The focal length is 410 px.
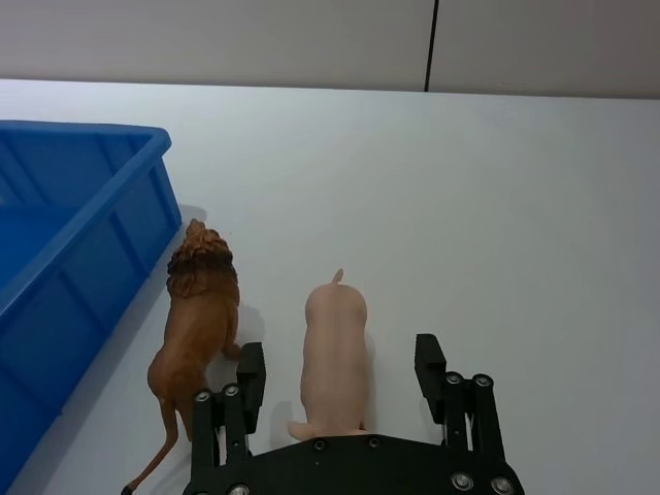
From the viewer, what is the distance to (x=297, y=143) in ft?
1.271

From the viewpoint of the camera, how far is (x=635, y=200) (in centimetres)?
30.7

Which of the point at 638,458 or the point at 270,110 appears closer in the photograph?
the point at 638,458

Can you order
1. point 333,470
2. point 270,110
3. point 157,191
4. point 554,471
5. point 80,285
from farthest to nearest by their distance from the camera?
point 270,110 → point 157,191 → point 80,285 → point 554,471 → point 333,470

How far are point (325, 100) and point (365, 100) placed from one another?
0.143 feet

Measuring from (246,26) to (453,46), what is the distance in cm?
22.6

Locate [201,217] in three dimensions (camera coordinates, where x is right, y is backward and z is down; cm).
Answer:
(-9.9, -31.8, -2.4)

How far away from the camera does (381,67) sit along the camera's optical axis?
458 millimetres

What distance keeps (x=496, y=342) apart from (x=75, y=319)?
0.227m

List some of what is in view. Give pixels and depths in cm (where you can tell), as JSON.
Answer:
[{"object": "small brown maned plastic lion", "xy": [199, 321], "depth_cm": 18.3}, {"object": "pale pink plastic pig", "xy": [334, 350]}]

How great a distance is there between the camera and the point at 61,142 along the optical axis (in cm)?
28.1

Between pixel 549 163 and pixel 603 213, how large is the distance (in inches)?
2.72

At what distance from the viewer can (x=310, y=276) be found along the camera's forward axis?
271mm

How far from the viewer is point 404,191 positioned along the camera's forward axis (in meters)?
0.331

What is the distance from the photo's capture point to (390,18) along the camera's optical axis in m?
0.420

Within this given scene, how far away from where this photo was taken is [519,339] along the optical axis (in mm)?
229

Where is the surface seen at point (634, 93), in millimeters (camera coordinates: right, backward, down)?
(326, -429, -165)

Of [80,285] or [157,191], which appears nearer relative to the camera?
[80,285]
